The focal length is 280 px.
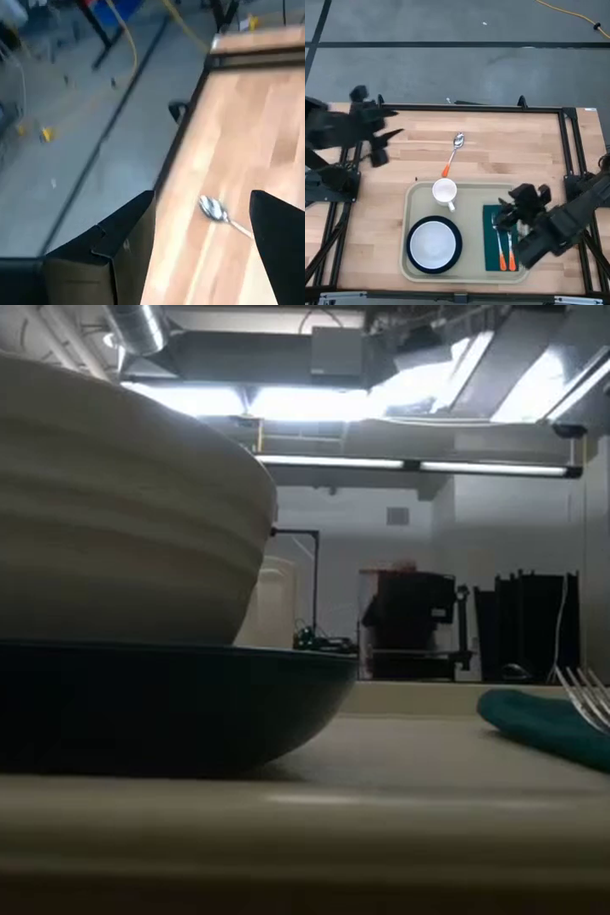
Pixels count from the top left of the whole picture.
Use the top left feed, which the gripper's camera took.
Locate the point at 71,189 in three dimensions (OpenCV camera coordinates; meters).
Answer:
(-0.616, 0.287, 2.153)

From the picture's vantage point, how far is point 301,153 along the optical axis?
22.90 inches

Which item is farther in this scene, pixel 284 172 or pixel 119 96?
pixel 119 96

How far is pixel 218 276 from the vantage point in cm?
52.0

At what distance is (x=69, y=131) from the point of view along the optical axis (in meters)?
2.61

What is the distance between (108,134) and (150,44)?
3.874 ft

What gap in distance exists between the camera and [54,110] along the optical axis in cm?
296.0

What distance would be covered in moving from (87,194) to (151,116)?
77.6 centimetres

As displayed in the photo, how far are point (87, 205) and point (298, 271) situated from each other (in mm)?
2006

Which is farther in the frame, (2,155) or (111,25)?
(111,25)

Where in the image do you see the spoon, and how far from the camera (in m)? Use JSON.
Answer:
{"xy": [214, 208], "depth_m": 0.585}

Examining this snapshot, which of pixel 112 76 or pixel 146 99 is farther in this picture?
pixel 112 76

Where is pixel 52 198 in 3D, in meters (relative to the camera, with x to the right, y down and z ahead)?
(-0.773, 0.352, 2.198)

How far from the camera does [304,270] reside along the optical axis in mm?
65

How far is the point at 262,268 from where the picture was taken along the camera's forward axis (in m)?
0.49

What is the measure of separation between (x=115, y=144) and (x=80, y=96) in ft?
3.10

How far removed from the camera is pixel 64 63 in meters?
3.54

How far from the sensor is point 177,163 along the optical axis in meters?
0.72
